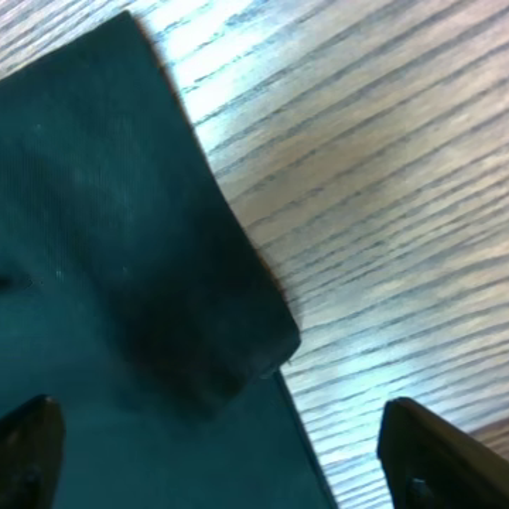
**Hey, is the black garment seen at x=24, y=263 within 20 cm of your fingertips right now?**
yes

